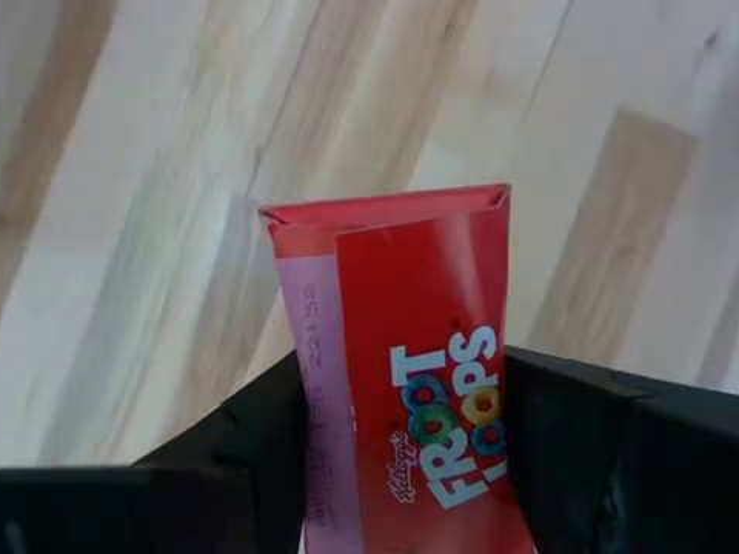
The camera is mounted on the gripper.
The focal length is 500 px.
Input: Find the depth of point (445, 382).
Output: 0.082 m
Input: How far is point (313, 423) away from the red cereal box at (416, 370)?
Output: 0.019 m
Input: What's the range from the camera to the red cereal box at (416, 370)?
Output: 0.081 m
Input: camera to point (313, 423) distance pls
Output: 0.082 m
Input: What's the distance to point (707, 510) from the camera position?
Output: 0.045 m
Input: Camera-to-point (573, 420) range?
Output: 0.068 m
